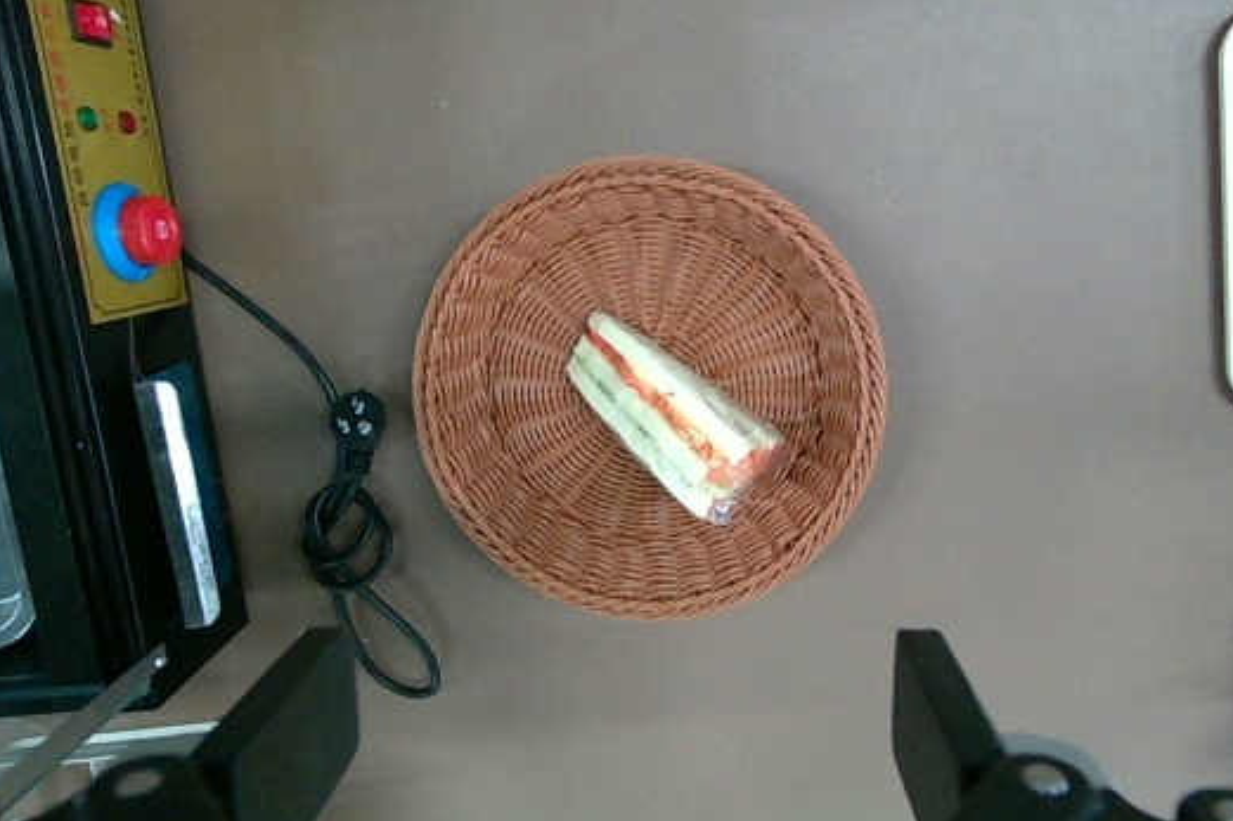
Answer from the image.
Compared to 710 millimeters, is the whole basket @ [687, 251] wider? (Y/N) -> N
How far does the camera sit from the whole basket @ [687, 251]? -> 589 millimeters
